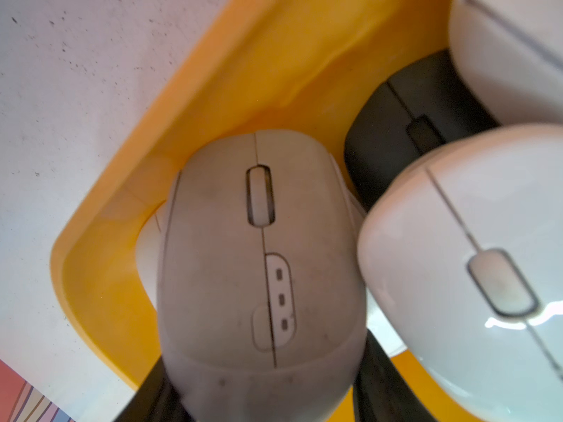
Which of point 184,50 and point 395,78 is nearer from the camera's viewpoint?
point 395,78

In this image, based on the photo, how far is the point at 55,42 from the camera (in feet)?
0.386

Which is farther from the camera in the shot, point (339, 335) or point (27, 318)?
point (27, 318)

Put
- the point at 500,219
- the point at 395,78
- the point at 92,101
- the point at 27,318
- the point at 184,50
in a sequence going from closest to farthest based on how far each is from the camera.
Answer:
1. the point at 500,219
2. the point at 395,78
3. the point at 184,50
4. the point at 92,101
5. the point at 27,318

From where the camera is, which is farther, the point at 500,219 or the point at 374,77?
the point at 374,77

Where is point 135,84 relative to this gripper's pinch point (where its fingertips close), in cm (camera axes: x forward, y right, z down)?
(2.2, -7.3, -10.9)

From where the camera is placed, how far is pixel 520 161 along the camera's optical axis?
0.051 metres

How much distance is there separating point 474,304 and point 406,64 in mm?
73

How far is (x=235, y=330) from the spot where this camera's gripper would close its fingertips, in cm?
4.2

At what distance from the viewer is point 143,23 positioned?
0.341 ft

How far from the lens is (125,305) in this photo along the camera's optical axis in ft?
0.370

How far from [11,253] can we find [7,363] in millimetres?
317

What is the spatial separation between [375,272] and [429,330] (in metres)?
0.019

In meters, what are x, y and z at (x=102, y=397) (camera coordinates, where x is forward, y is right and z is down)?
(0.334, -0.254, 0.247)

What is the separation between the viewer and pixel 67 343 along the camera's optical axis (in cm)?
28.1

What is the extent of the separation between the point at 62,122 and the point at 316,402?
187 millimetres

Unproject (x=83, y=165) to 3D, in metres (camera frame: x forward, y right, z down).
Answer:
(0.150, -0.127, -0.028)

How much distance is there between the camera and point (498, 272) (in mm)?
55

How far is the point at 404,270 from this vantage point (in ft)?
0.208

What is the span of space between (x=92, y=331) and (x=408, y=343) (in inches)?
4.94

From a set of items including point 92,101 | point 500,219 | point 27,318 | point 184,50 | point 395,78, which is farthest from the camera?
point 27,318

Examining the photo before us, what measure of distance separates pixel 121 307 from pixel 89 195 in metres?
0.066

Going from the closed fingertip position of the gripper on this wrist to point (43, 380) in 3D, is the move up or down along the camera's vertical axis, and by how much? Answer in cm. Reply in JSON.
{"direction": "down", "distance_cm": 20.2}

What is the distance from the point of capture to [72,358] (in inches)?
11.72

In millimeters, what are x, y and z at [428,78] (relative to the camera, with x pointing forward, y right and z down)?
(74, 46, -39)

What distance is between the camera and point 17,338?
0.318 meters

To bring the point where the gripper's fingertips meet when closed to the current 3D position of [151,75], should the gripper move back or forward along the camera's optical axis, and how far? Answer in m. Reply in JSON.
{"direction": "forward", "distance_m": 0.018}
